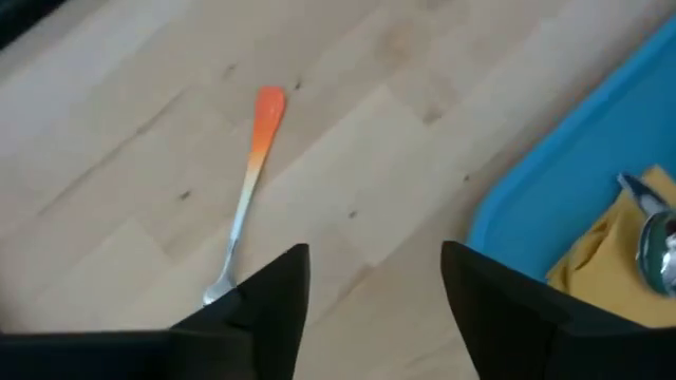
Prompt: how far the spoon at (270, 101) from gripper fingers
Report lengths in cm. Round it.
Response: approximately 17 centimeters

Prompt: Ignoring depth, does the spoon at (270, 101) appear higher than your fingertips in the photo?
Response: yes

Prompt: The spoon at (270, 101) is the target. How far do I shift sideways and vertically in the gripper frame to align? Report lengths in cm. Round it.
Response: left 6 centimeters, up 3 centimeters

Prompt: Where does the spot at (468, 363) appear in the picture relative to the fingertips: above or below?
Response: below

